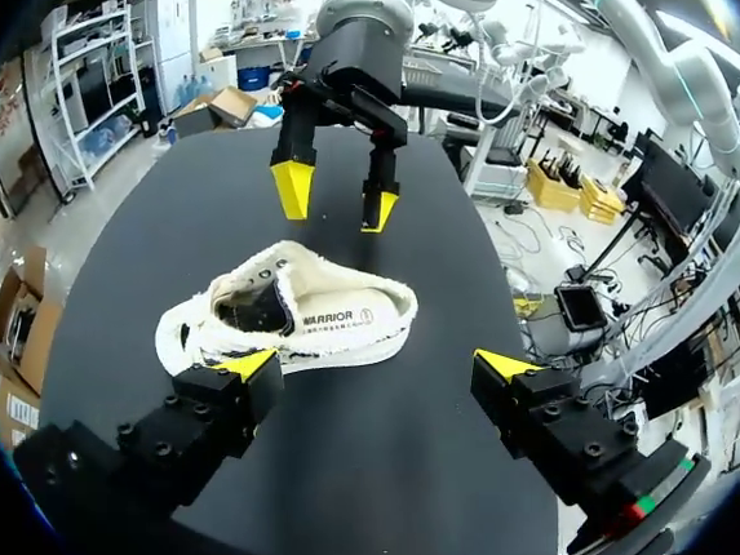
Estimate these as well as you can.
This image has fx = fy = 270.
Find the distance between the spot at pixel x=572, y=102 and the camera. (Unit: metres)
3.312
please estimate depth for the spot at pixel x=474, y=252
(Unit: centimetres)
37.0
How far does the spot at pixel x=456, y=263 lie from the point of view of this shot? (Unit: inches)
13.9
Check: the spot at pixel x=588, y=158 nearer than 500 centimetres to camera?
Yep.
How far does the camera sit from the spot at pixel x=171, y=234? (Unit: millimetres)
334
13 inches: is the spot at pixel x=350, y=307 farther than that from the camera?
Nope.
